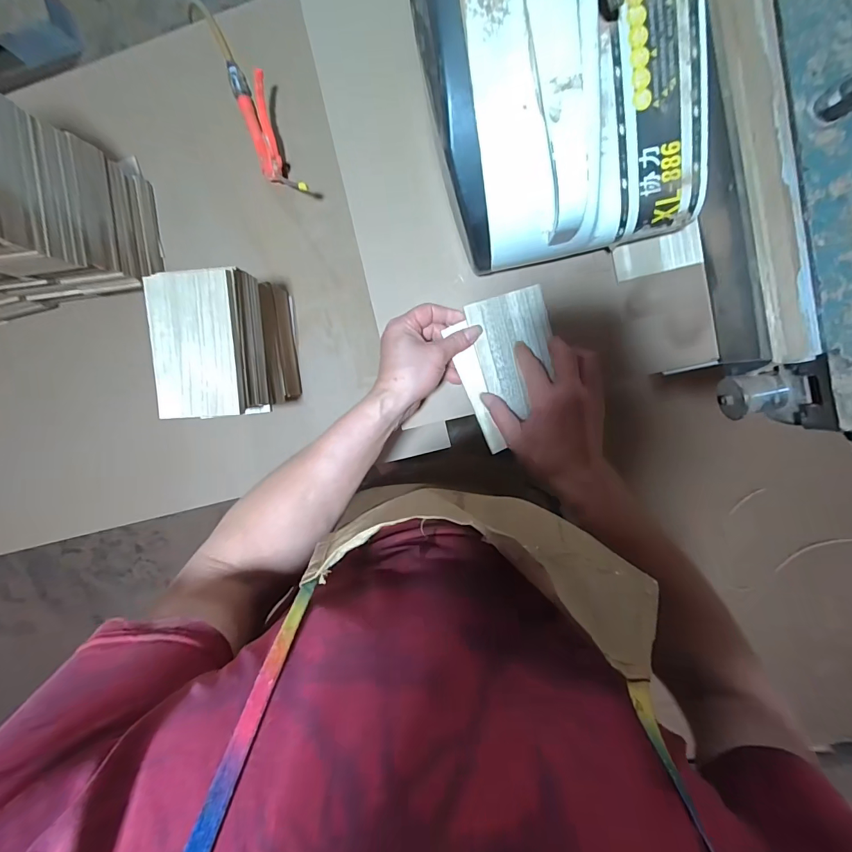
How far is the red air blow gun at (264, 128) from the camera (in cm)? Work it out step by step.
Endpoints: (232, 60), (282, 184)
Actual span ≈ 19.6 cm
Span in pixels = √((282 − 232)² + (184 − 60)²) = 134 px
Focal length ≈ 410 px
Distance = focal length × actual span ÷ span in pixels = 410 × 19.6 ÷ 134 = 60.0 cm
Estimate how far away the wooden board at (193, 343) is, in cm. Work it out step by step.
Endpoints: (187, 270), (201, 419)
Actual span ≈ 16.7 cm
Span in pixels = √((201 − 187)² + (419 − 270)²) = 150 px
Distance = focal length × actual span ÷ span in pixels = 410 × 16.7 ÷ 150 = 45.6 cm
